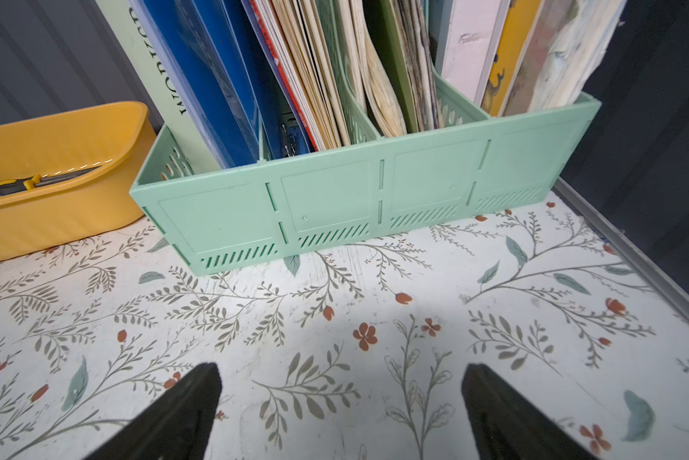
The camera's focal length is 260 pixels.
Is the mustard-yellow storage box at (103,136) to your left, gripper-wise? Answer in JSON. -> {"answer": true}
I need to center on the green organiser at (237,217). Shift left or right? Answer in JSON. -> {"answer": "left"}
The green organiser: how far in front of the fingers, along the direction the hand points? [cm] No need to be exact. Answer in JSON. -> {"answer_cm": 12}
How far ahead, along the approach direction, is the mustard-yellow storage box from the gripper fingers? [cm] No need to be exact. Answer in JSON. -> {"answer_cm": 30}
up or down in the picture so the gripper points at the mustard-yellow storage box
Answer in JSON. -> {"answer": "up"}
